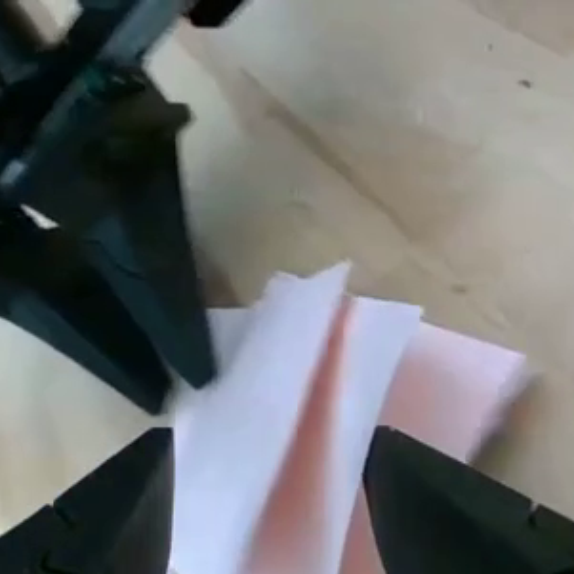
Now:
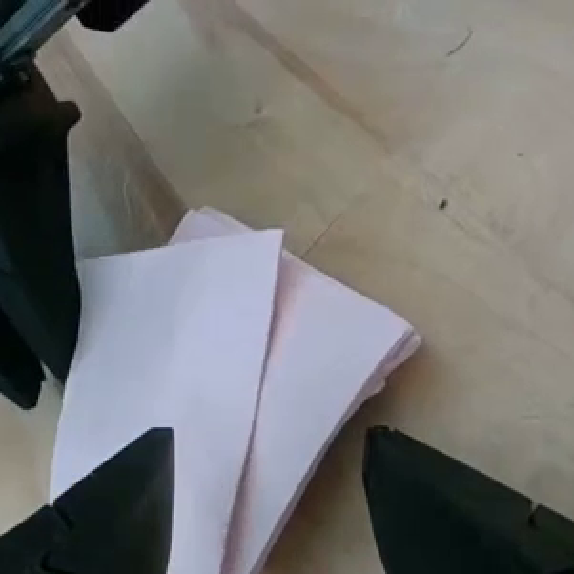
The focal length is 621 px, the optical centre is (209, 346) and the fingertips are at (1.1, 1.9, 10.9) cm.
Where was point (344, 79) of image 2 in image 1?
[371, 171]
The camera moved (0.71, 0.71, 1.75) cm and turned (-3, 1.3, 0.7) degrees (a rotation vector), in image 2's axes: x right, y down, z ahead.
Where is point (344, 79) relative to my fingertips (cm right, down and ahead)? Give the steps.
In image 1: (371, 171)
Lens distortion: small
Corrected for the turn = (371, 171) rotated by (3, -1.3, -0.7) degrees = (356, 135)
Disparity in y = 135 - 79 = 56 px
Pixels from centre = 135 - 346 = -211 px
Depth = (focal length * move down - pixels from centre * move ahead) / disparity = (621 * 0.71 - (-211) * 1.75) / 56 = (440.91 - (-369.25)) / 56 = 810.16 / 56 = 14.5 cm
Right of the camera = (x - centre x) * depth / focal length = (344 - 209) * 14.5 / 621 = 3.2 cm
Down from the camera = (y - centre y) * depth / focal length = (79 - 346) * 14.5 / 621 = -6.2 cm
From the fingertips = (right, down, depth) - fingertips = (3.2, -6.2, 14.5) - (1.1, 1.9, 10.9) = (2.1, -8.1, 3.6) cm
If I closed now, would that point be between the fingertips? no
